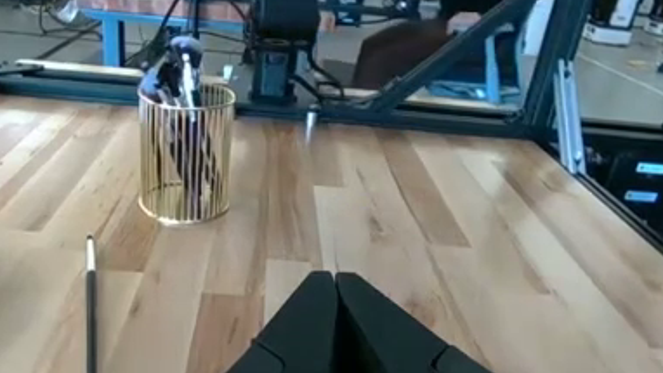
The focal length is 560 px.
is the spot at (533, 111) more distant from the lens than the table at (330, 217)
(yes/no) Yes.
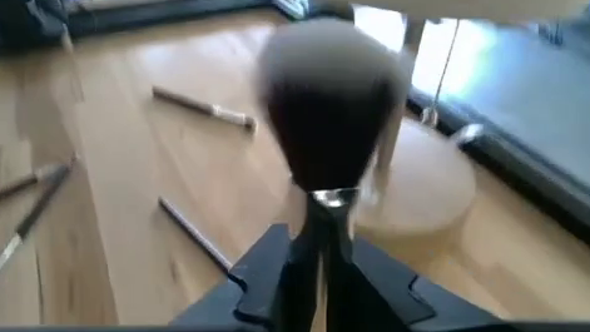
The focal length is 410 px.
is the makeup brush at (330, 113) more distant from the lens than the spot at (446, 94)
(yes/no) No.
